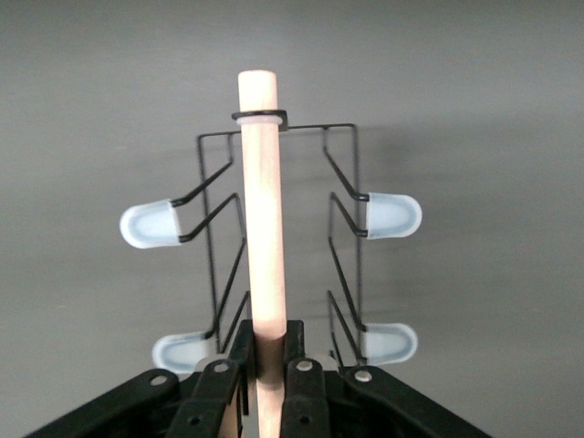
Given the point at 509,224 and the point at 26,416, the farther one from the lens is the point at 26,416.
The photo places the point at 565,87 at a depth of 37.2 cm.
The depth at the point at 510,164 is 40.1 cm.
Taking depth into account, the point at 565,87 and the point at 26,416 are 85.6 cm apart.
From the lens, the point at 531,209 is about 41.9 cm away.
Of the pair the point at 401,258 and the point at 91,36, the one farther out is the point at 401,258.
